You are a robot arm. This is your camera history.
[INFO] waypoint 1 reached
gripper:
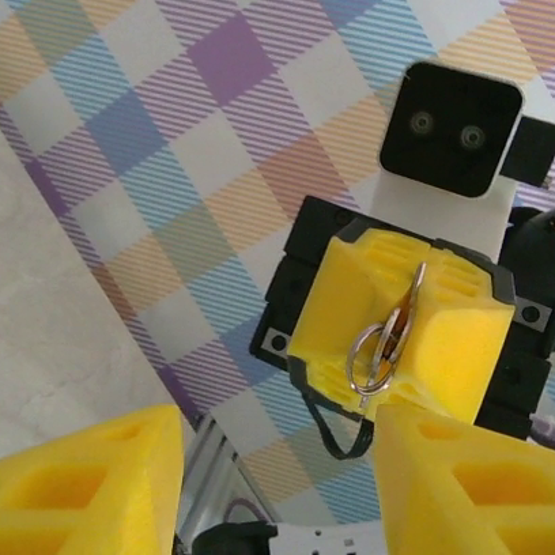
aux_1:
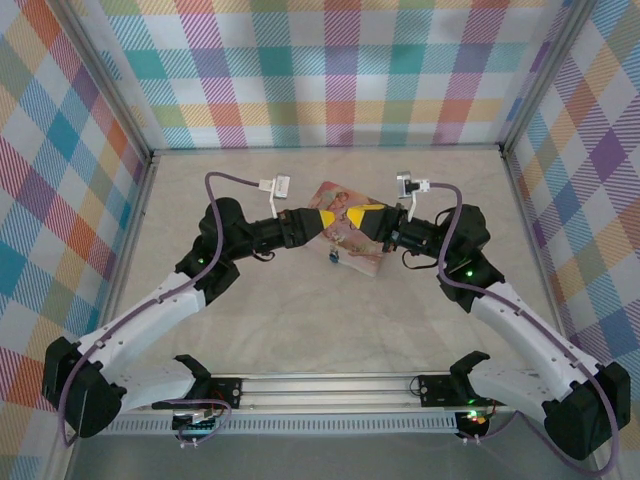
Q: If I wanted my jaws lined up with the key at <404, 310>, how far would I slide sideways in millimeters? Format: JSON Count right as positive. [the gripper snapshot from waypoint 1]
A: {"right_mm": 28}
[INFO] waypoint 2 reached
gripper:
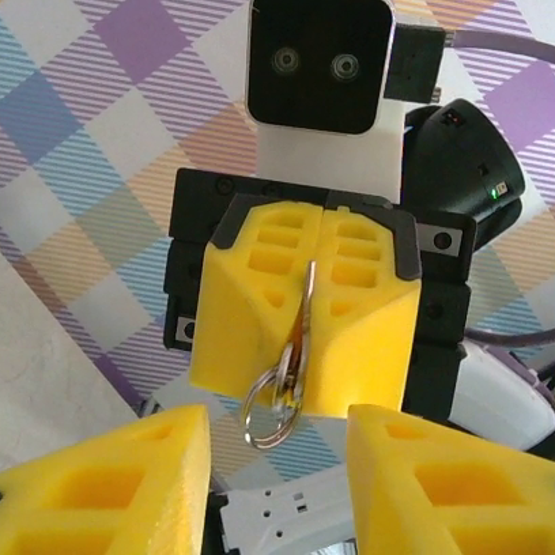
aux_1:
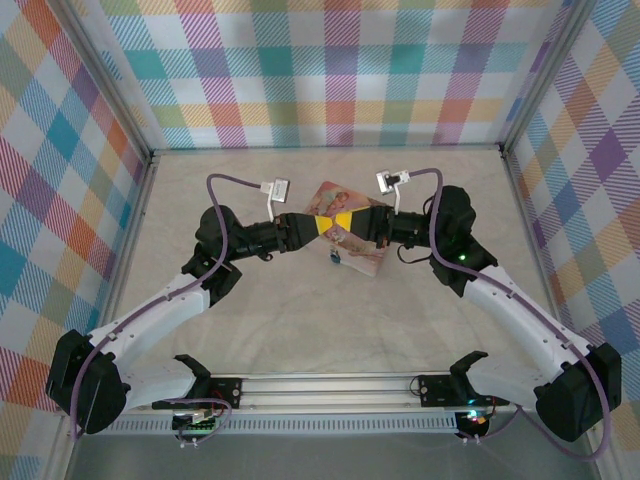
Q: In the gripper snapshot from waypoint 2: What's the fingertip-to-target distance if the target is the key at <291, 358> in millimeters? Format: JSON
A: {"value_mm": 14}
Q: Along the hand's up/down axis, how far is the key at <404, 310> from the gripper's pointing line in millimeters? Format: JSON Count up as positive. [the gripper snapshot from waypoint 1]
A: {"up_mm": 5}
